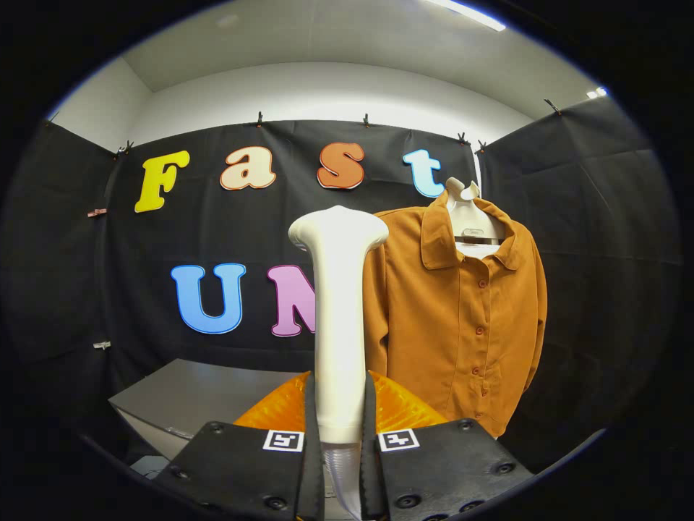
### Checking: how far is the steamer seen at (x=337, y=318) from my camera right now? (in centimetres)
12.8 centimetres

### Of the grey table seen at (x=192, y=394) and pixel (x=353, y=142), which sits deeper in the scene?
pixel (x=353, y=142)

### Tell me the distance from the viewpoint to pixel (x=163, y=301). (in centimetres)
74.0 centimetres

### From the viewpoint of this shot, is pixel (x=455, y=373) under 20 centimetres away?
no

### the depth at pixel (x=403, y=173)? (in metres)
1.021 metres

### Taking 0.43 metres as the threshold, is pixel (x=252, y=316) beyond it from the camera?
yes

